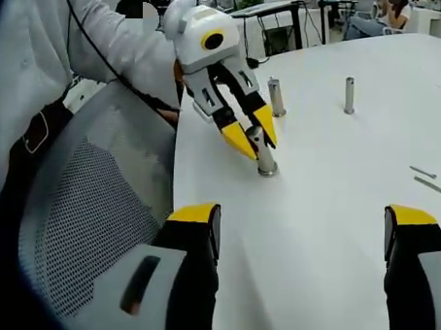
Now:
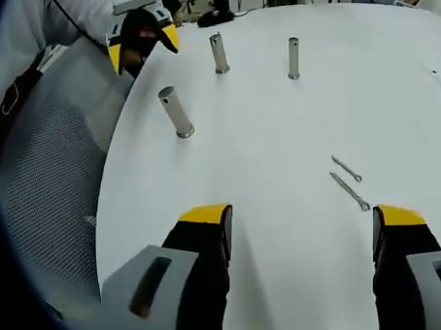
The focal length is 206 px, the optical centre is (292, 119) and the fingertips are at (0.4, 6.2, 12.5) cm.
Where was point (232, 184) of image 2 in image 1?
[332, 214]
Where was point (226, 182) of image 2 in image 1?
[326, 213]
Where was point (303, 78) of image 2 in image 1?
[358, 112]
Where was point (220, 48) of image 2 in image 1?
[277, 92]
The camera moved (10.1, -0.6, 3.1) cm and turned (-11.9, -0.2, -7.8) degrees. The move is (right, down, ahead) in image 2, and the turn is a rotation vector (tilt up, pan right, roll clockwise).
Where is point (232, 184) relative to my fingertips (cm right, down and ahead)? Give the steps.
Same point in image 1: (332, 214)
Lens distortion: too large to triangulate
Depth ≈ 18.5 cm
Right of the camera ≈ -5.8 cm
Down from the camera ≈ 6.4 cm
From the fingertips = (right, down, depth) − fingertips = (-5.8, 6.4, 18.5) − (0.4, 6.2, 12.5) = (-6.2, 0.2, 6.0) cm
Between the fingers? no
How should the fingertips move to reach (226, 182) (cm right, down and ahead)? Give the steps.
Same point in image 1: (326, 213)
Lens distortion: too large to triangulate
Depth ≈ 18.6 cm
Right of the camera ≈ -6.4 cm
Down from the camera ≈ 6.2 cm
From the fingertips = (right, down, depth) − fingertips = (-6.4, 6.2, 18.6) − (0.4, 6.2, 12.5) = (-6.8, 0.0, 6.1) cm
Between the fingers? no
